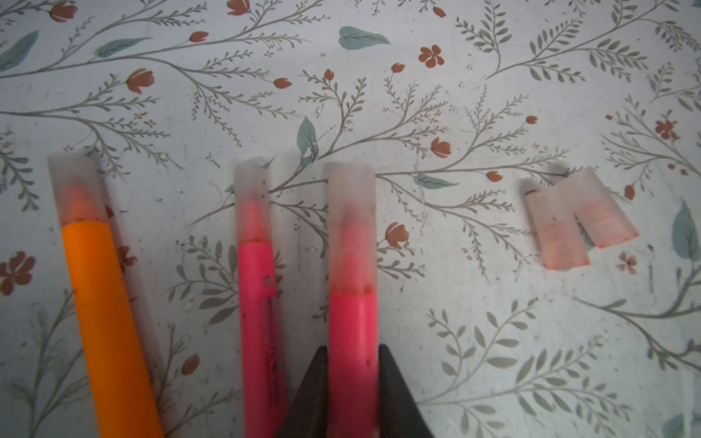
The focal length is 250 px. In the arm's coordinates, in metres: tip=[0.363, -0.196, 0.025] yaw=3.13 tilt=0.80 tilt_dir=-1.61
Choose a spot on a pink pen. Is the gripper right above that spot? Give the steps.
Pink pen: pixel (261, 342)
Where the gripper would land: (349, 361)
Gap right in the picture ≈ -0.034 m
Gap up in the picture ≈ 0.007 m
Picture right, in the arm's axes = (cos(yaw), sin(yaw)) = (cos(3.13), sin(3.13)) = (-1.000, 0.012)
Picture up, in the arm's axes = (-sin(yaw), cos(yaw)) = (-0.012, -1.000)
Move = gap right · picture right + gap up · picture up = -0.034 · (-1.000, 0.012) + 0.007 · (-0.012, -1.000) = (0.034, -0.007) m
Goal = tip + move = (0.363, -0.196) + (0.034, -0.007) = (0.397, -0.203) m
Length of the move = √(0.034² + (-0.007)²) = 0.035 m
Lined up (within 0.02 m)? 0.035 ≥ 0.02, so no
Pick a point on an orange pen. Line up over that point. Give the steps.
Orange pen: pixel (122, 396)
Where the gripper would land: (349, 361)
Gap right in the picture ≈ -0.082 m
Gap up in the picture ≈ -0.010 m
Picture right, in the arm's axes = (cos(yaw), sin(yaw)) = (cos(3.13), sin(3.13)) = (-1.000, 0.012)
Picture up, in the arm's axes = (-sin(yaw), cos(yaw)) = (-0.012, -1.000)
Move = gap right · picture right + gap up · picture up = -0.082 · (-1.000, 0.012) + (-0.010) · (-0.012, -1.000) = (0.082, 0.009) m
Goal = tip + move = (0.363, -0.196) + (0.082, 0.009) = (0.445, -0.187) m
Length of the move = √(0.082² + 0.009²) = 0.082 m
Already lined up (within 0.02 m)? 0.082 ≥ 0.02, so no
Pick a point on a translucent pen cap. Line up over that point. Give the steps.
Translucent pen cap: pixel (81, 181)
Where the gripper would land: (349, 361)
Gap right in the picture ≈ -0.124 m
Gap up in the picture ≈ 0.071 m
Picture right, in the arm's axes = (cos(yaw), sin(yaw)) = (cos(3.13), sin(3.13)) = (-1.000, 0.012)
Picture up, in the arm's axes = (-sin(yaw), cos(yaw)) = (-0.012, -1.000)
Move = gap right · picture right + gap up · picture up = -0.124 · (-1.000, 0.012) + 0.071 · (-0.012, -1.000) = (0.123, -0.072) m
Goal = tip + move = (0.363, -0.196) + (0.123, -0.072) = (0.486, -0.268) m
Length of the move = √(0.123² + (-0.072)²) = 0.143 m
Already lined up (within 0.02 m)? 0.143 ≥ 0.02, so no
